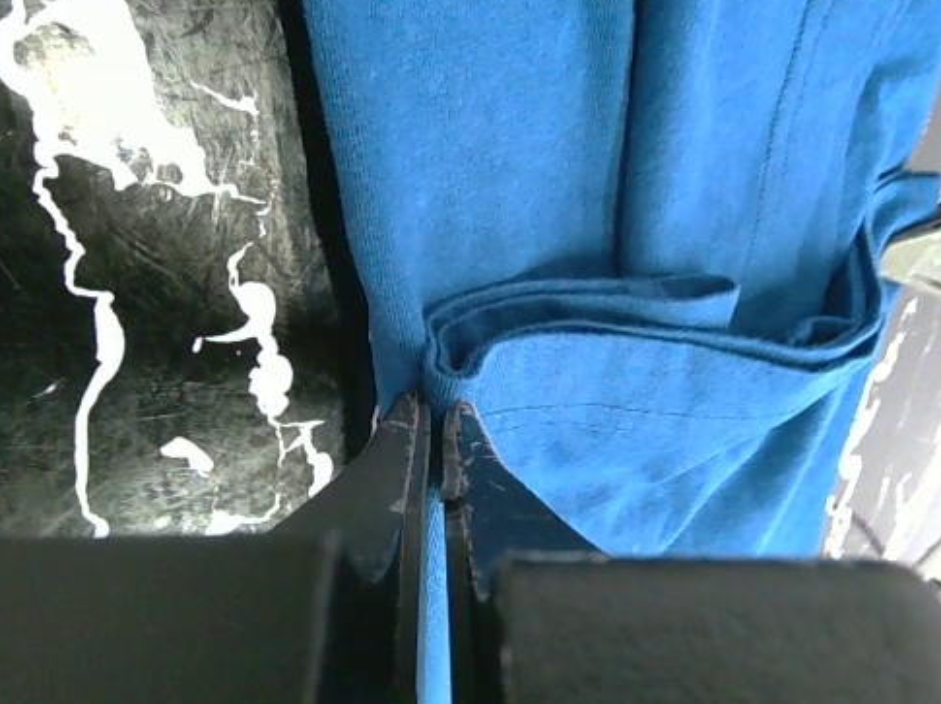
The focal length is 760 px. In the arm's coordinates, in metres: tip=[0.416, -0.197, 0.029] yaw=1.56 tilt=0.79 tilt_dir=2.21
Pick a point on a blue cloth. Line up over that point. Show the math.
Blue cloth: at (629, 80)
Spot straight below the gripper: (390, 383)
Error right in the image ≈ 0.060 m
Error up in the image ≈ 0.060 m
Image right, in the arm's axes = (cos(yaw), sin(yaw)) = (cos(1.56), sin(1.56)) = (0.011, 1.000)
Image up, in the arm's axes = (-sin(yaw), cos(yaw)) = (-1.000, 0.011)
Move = error right × image right + error up × image up = 0.060 × (0.011, 1.000) + 0.060 × (-1.000, 0.011) = (-0.059, 0.061) m
Goal = tip + move = (0.416, -0.197) + (-0.059, 0.061) = (0.357, -0.136) m
Length of the move = √((-0.059)² + 0.061²) = 0.085 m
Lined up already (within 0.02 m)? 0.085 ≥ 0.02, so no
